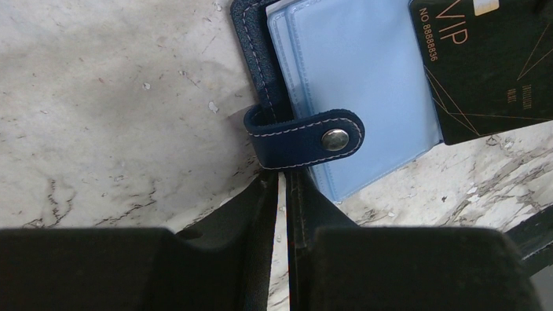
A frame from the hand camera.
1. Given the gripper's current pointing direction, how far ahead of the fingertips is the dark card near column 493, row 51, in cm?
3 centimetres.
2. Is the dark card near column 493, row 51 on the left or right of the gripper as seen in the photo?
Right.
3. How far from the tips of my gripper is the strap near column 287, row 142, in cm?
3 centimetres.
